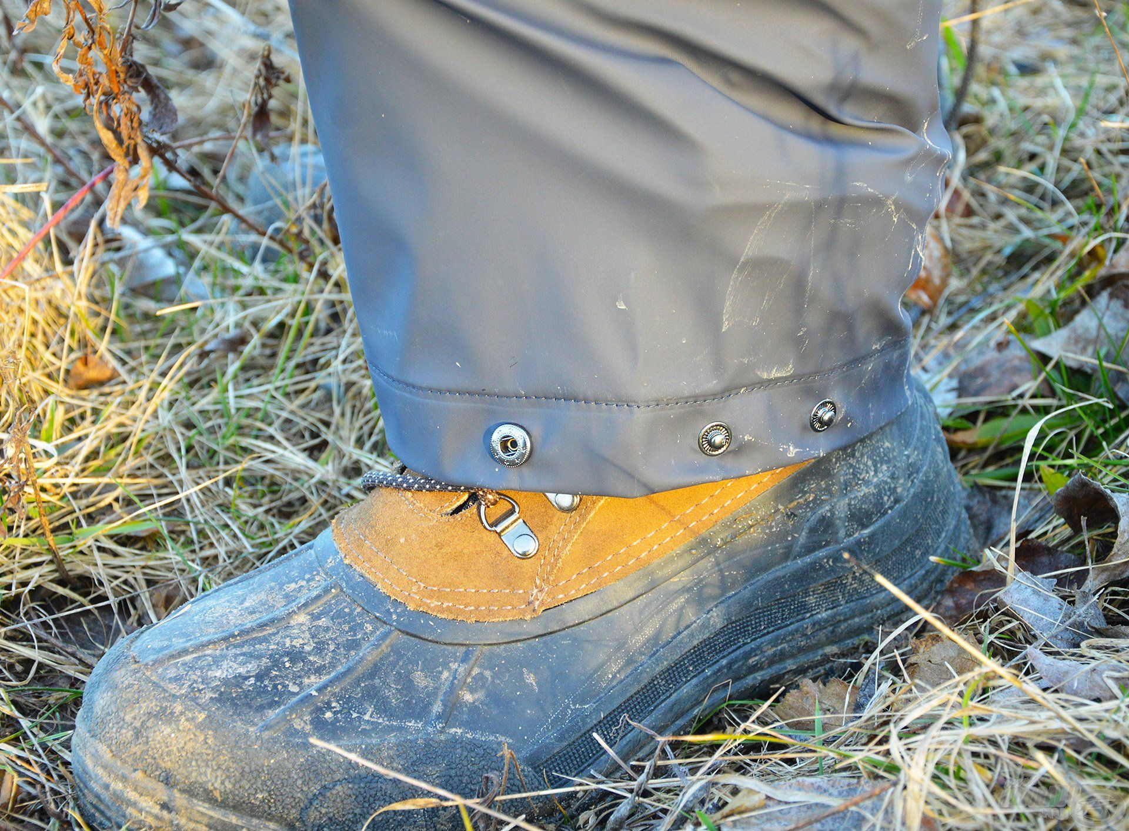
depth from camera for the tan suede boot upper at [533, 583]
41.0 centimeters

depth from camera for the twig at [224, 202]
62.7 centimeters

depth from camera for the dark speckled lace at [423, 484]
41.1 centimeters

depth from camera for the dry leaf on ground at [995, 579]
45.3 centimeters

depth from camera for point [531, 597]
41.0 centimeters

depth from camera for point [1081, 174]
70.0 centimeters

